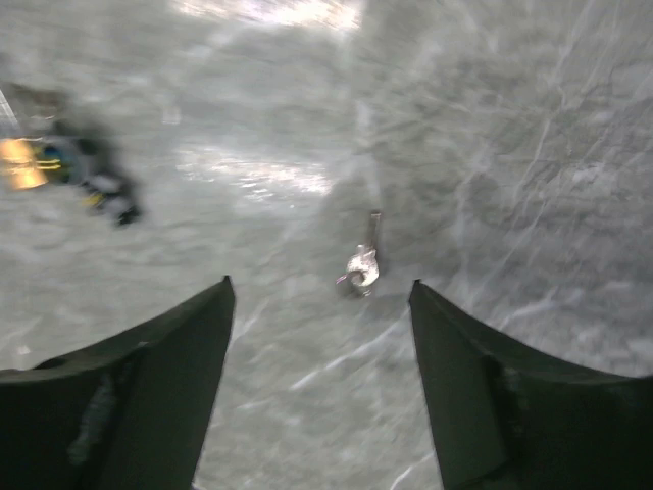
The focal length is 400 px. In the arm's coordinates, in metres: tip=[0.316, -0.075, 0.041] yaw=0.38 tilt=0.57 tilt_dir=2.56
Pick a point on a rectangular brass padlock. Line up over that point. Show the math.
Rectangular brass padlock: at (23, 174)
Going straight down, the gripper lands at: (349, 253)
Error right in the image ≈ -0.186 m
Error up in the image ≈ 0.023 m
Image right, in the arm's axes = (cos(yaw), sin(yaw)) = (cos(0.38), sin(0.38)) = (0.929, 0.371)
Image up, in the arm's axes = (-sin(yaw), cos(yaw)) = (-0.371, 0.929)
Move = error right × image right + error up × image up = -0.186 × (0.929, 0.371) + 0.023 × (-0.371, 0.929) = (-0.181, -0.048) m
Goal = tip + move = (0.316, -0.075) + (-0.181, -0.048) = (0.135, -0.123) m
Length of the move = √((-0.181)² + (-0.048)²) = 0.187 m
Lined up before the move (within 0.02 m)? 0.187 ≥ 0.02, so no
